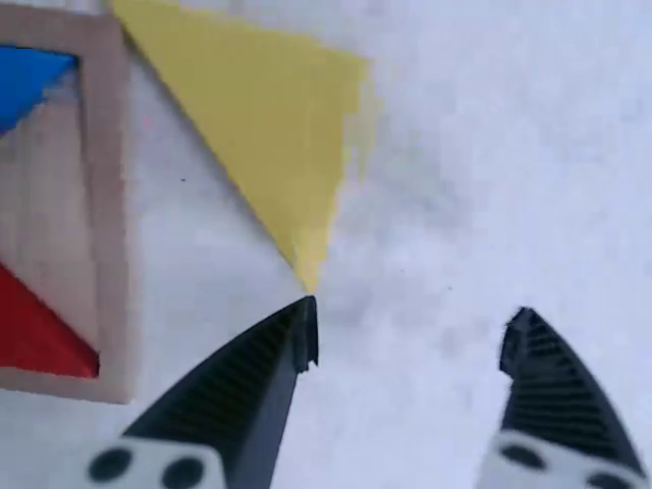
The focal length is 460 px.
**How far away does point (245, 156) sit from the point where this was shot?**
About 140 mm.

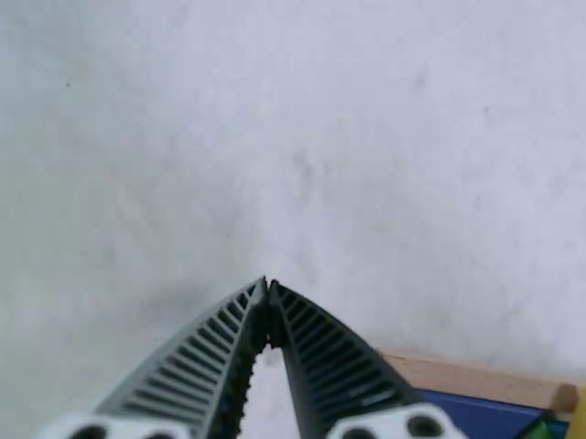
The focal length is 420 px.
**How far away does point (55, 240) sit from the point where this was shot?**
About 126 mm.

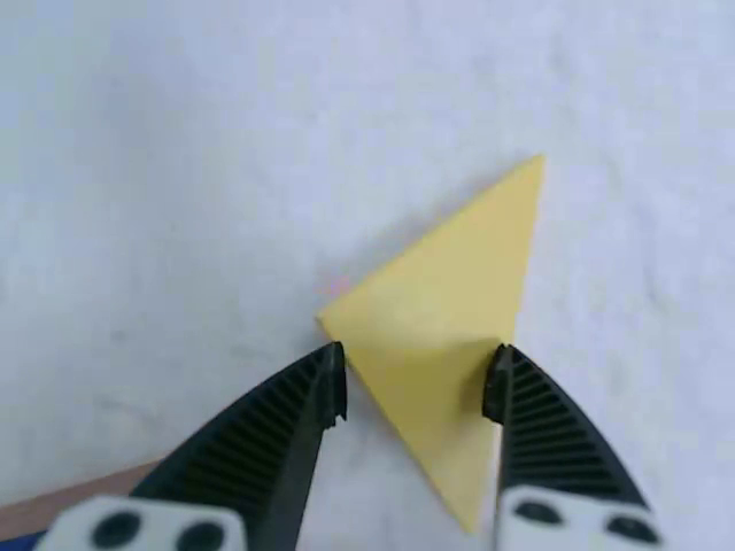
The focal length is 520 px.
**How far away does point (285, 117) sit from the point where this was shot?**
About 155 mm.

